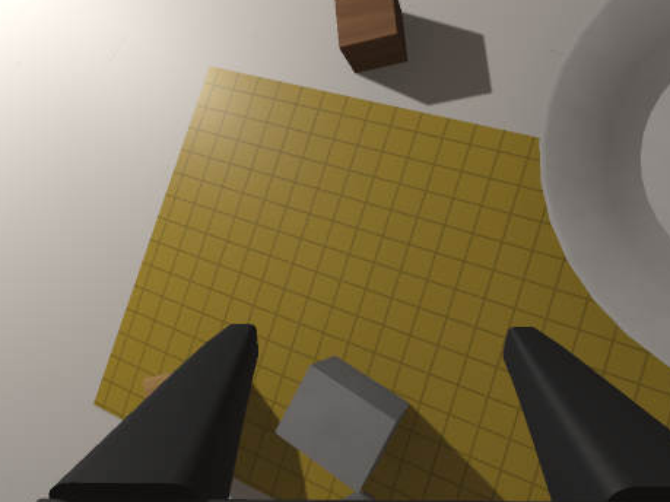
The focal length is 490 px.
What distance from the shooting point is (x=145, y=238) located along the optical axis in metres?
0.287

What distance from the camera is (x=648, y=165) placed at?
0.204 meters

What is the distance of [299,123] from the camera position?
262 mm

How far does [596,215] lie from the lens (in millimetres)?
200

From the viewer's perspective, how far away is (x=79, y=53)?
1.041ft

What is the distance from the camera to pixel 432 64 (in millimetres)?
243

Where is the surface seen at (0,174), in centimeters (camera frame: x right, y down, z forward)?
(-22.2, -5.1, 32.8)

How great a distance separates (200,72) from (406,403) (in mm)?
218

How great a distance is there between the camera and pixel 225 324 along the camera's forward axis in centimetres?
26.5

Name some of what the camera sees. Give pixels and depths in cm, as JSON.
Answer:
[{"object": "block", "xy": [342, 421], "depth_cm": 20.6}, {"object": "cube", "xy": [371, 26], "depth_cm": 22.4}]

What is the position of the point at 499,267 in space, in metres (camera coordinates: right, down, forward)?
(0.077, 0.008, 0.224)

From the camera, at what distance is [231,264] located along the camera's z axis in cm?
26.7
